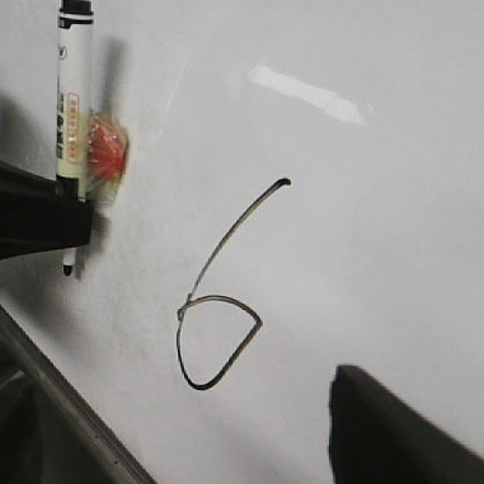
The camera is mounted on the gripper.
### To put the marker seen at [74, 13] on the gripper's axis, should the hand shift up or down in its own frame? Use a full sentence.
For pointing at the marker seen at [74, 13], the required vertical shift in the tool frame is up.

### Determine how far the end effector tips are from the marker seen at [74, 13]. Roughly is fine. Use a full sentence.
The straight-line distance between the gripper tips and the marker seen at [74, 13] is 21 centimetres.

